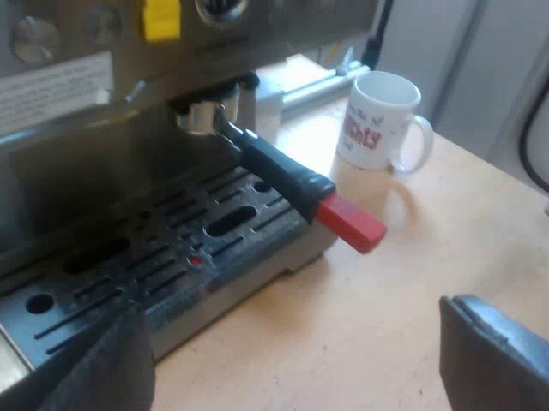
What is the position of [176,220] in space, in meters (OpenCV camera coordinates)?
(-0.092, 0.002, 0.455)

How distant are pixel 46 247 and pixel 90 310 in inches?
2.87

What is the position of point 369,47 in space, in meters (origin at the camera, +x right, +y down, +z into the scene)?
(0.232, -0.453, 1.382)

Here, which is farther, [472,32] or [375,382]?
[472,32]

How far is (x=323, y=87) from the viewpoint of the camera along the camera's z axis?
2.452ft

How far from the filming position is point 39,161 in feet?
1.239

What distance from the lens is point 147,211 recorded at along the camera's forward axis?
0.456 meters

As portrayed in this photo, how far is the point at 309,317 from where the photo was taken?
0.469 m

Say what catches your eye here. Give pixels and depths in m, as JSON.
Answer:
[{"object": "holder", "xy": [277, 168], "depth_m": 0.365}, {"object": "machine", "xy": [77, 163], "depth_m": 0.404}]

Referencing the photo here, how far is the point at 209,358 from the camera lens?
1.387 feet

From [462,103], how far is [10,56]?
1351 mm

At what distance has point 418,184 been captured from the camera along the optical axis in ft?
2.123

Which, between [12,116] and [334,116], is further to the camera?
[334,116]

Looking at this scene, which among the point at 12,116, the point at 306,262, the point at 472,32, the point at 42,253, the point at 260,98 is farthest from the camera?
the point at 472,32

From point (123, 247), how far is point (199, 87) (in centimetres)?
17.7

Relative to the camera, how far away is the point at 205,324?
44.6cm

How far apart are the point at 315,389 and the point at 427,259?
206mm

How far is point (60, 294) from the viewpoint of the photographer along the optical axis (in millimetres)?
379
